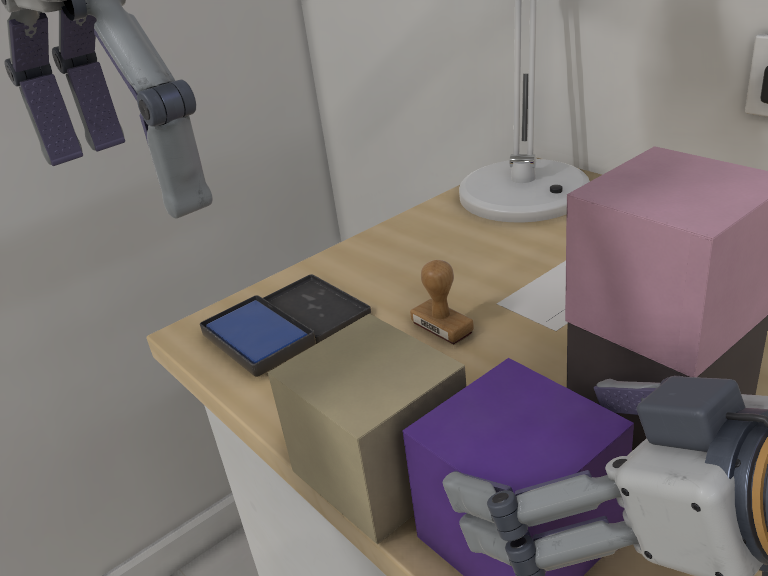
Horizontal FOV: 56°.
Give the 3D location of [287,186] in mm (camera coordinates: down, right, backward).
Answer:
(-207, -197, -1483)

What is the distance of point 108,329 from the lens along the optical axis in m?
1.332

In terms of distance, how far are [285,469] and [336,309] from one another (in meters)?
0.219

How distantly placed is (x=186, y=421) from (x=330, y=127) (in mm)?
676

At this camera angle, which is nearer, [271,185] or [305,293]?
[305,293]

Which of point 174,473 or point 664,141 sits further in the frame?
point 174,473

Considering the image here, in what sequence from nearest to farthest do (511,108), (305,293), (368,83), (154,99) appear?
1. (154,99)
2. (305,293)
3. (511,108)
4. (368,83)

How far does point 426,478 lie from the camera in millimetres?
461

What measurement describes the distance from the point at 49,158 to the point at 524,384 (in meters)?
0.322

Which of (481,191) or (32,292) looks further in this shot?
(32,292)

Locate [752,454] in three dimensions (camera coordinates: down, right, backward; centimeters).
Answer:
(6.9, 15.3, -30.3)

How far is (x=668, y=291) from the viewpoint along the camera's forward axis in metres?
0.442

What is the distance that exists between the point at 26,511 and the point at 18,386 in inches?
10.28

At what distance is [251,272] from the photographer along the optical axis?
149.6 centimetres

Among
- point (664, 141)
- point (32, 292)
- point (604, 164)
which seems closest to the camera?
point (664, 141)

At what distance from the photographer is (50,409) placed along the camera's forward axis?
1.311 meters

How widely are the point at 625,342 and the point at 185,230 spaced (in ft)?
3.409

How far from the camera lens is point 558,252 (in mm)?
824

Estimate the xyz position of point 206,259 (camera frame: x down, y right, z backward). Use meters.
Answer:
(-0.056, -0.346, -1.417)

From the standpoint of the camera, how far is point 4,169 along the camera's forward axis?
1.129m

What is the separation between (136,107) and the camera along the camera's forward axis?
123.0cm

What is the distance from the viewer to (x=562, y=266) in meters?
0.796

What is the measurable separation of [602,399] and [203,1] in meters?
1.056
